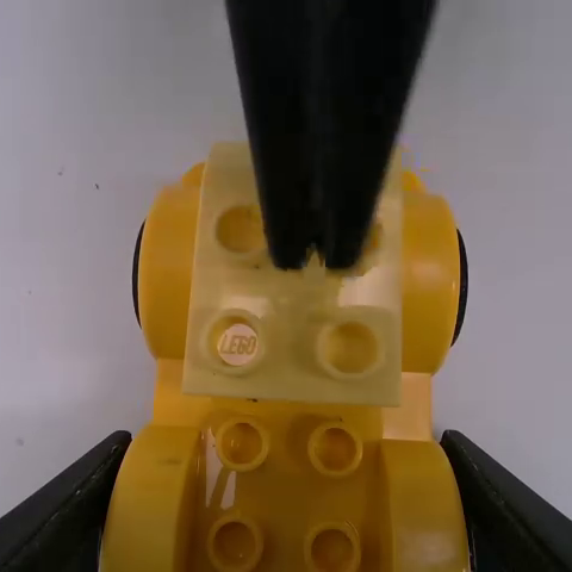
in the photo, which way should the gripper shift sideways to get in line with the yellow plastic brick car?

left

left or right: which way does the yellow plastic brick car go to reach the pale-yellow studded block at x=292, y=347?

right

